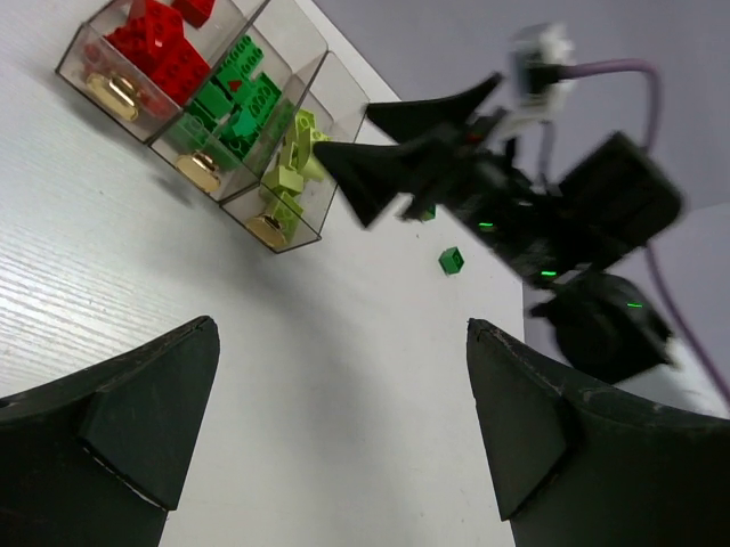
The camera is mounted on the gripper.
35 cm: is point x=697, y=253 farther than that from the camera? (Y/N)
Y
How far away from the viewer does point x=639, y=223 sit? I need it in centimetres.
Approximately 28.5 cm
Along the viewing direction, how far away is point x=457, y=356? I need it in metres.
Approximately 0.696 m
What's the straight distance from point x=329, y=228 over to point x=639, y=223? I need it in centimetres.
Approximately 32.7 cm
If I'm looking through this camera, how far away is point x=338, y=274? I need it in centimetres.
Approximately 52.7 cm
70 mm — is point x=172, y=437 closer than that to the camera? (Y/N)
N
